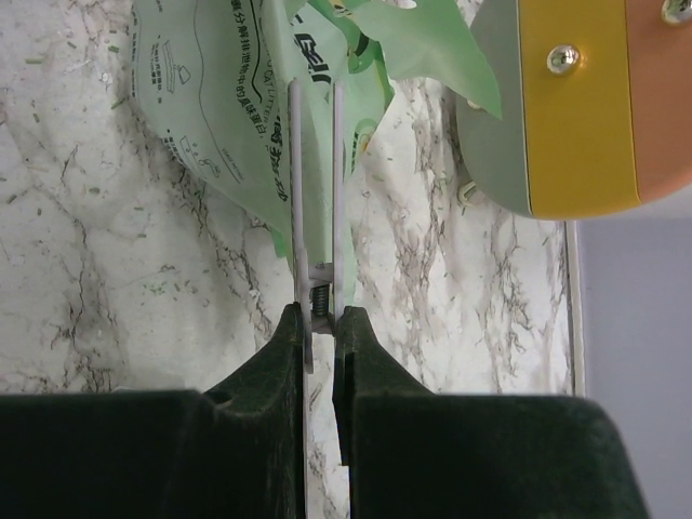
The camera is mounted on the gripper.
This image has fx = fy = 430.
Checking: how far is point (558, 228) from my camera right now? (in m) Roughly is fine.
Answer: 0.52
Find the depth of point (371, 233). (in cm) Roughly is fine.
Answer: 38
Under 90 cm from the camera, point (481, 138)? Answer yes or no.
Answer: yes
